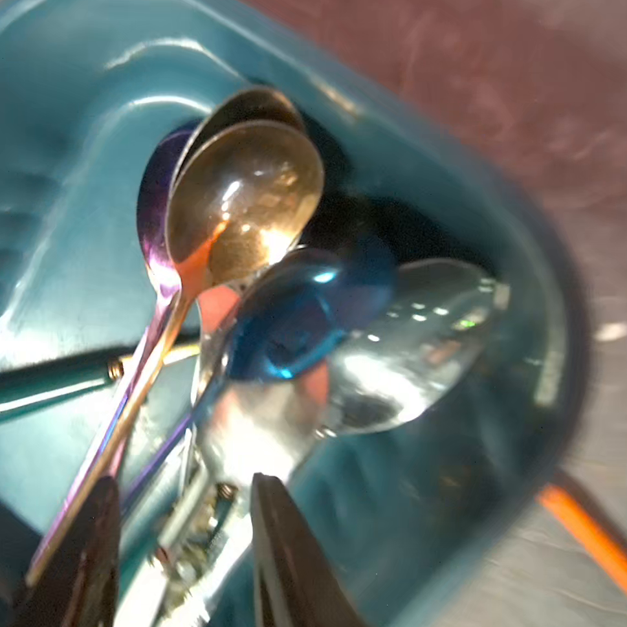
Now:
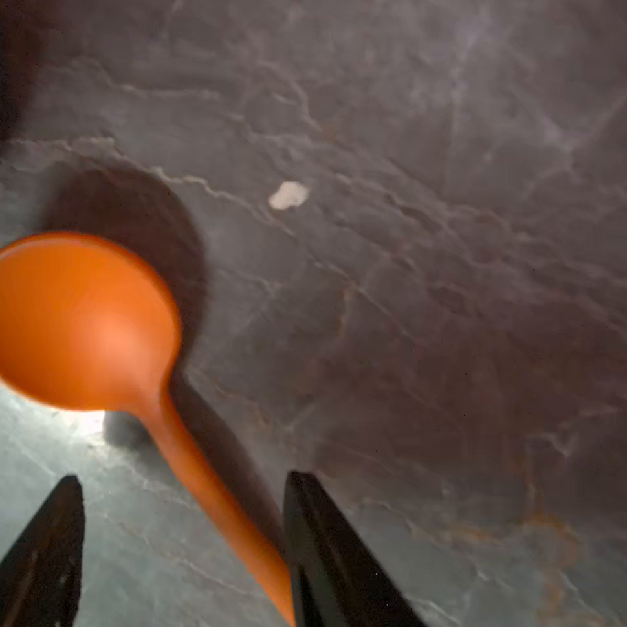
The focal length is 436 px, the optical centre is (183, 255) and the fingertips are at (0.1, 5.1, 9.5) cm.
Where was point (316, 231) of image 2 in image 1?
out of view
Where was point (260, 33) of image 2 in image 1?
[581, 243]
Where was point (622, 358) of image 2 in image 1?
out of view
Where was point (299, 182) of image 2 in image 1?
[619, 323]
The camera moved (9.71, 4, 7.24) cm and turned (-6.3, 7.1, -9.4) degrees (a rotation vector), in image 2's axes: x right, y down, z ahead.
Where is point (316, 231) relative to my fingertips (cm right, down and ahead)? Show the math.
In image 1: out of view, so can't triangulate
Depth by eye ≈ 9.2 cm
Right of the camera = (x - centre x) × depth / focal length = (316 - 183) × 9.2 / 436 = 2.8 cm
Down from the camera = (y - centre y) × depth / focal length = (231 - 255) × 9.2 / 436 = -0.5 cm
Offset = (right, down, depth) - fingertips = (2.8, -0.5, 9.2) - (0.1, 5.1, 9.5) = (2.7, -5.6, -0.3) cm
If I closed now, would that point be between the fingertips? no
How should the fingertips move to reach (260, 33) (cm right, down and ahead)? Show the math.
In image 1: (581, 243)
Lens distortion: small
Without the rotation = (581, 243) rotated by (6.3, -7.1, 9.4) degrees = (493, 253)
Parallax in x = 493 - 260 = 233 px
Pixels from centre = 493 - 183 = 310 px
Depth = (focal length × move right - pixels from centre × move ahead) / parallax = (436 × 9.71 - 310 × 7.24) / 233 = (4233.56 - 2244.4) / 233 = 1989.16 / 233 = 8.5 cm
Right of the camera ≈ 1.5 cm
Down from the camera ≈ -4.0 cm
Offset = (right, down, depth) - fingertips = (1.5, -4.0, 8.5) - (0.1, 5.1, 9.5) = (1.4, -9.1, -1.0) cm
If I closed now, would that point be between the fingertips? no
